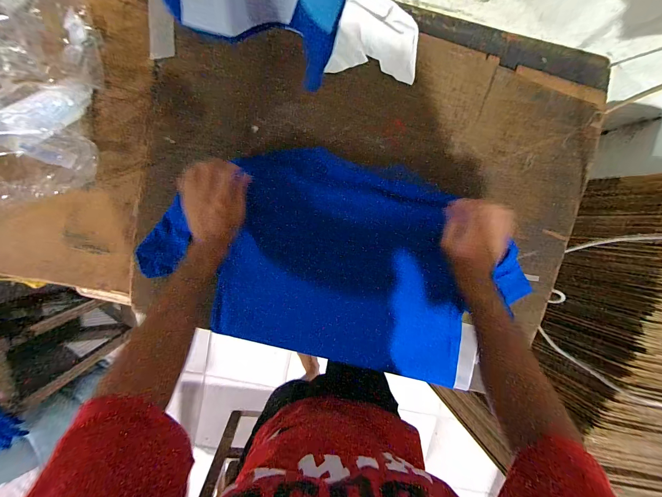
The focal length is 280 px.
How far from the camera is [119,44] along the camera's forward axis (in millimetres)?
473

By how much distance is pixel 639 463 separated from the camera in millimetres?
581

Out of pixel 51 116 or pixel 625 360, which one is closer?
pixel 51 116

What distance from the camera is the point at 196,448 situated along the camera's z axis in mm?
1415

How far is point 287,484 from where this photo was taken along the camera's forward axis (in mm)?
266

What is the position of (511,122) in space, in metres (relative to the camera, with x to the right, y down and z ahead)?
(0.334, -0.232, 0.522)

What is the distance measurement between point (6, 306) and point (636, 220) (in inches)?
87.32

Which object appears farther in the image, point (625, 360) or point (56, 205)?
point (625, 360)

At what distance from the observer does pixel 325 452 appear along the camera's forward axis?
0.35 metres

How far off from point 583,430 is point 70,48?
3.920 ft

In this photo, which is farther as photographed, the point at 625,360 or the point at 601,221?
the point at 601,221

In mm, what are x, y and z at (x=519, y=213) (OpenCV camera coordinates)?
(363, -67, 542)

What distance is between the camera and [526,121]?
51.9 centimetres

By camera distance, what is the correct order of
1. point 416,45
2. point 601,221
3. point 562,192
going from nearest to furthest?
point 416,45 < point 562,192 < point 601,221

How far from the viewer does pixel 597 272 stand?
596 millimetres

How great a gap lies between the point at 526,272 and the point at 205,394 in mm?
1536

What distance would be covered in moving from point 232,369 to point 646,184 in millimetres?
1683

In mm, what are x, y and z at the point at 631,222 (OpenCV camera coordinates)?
(616, -54, 577)

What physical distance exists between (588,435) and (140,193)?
1.01 meters

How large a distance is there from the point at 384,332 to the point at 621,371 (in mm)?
470

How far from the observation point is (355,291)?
23.11 inches

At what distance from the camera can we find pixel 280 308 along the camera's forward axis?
0.57 m

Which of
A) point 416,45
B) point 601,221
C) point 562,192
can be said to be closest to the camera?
point 416,45
